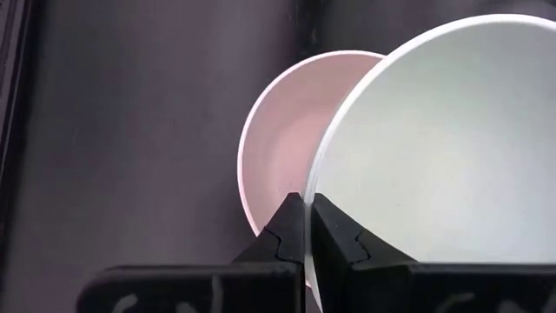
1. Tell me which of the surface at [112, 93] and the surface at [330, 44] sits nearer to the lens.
the surface at [112, 93]
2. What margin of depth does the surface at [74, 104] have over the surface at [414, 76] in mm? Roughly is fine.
207 millimetres
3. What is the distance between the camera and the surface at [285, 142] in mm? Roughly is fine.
237 millimetres
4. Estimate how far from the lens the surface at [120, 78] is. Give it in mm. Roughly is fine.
328 millimetres
